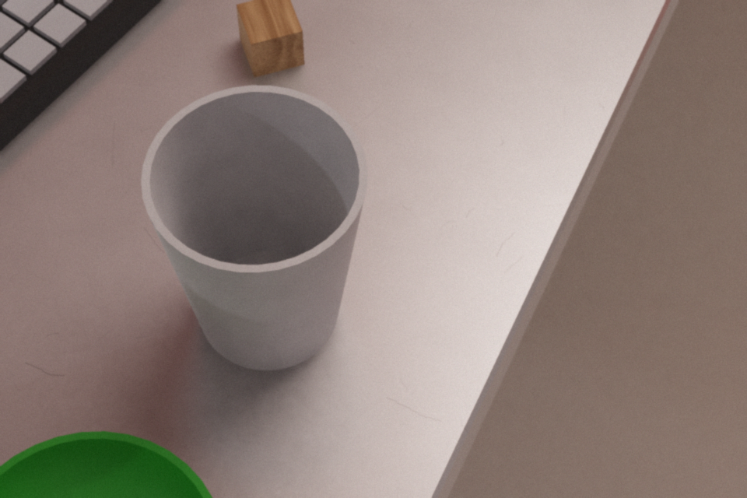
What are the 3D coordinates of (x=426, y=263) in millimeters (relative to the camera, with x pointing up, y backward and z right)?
(-6, -665, 22)

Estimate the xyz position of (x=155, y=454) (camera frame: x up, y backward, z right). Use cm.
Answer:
(-7.5, -59.5, -8.0)

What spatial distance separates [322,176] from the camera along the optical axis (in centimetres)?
61.5

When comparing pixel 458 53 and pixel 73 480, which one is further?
pixel 458 53

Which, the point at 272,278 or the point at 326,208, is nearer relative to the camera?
the point at 272,278

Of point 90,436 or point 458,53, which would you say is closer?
point 90,436

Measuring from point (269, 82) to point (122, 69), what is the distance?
66mm

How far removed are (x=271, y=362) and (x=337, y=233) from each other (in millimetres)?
91

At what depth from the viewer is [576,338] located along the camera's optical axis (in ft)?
5.62

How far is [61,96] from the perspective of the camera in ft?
2.33

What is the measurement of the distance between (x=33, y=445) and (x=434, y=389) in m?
0.15

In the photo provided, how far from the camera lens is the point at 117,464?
1.977ft

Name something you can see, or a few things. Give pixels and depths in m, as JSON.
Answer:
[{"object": "cup", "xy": [258, 210], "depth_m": 0.644}]

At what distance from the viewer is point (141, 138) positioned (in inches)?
27.49

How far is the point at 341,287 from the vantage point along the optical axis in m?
0.61

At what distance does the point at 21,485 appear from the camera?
597mm

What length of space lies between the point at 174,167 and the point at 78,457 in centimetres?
11.3

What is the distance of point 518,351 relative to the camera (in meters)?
1.70
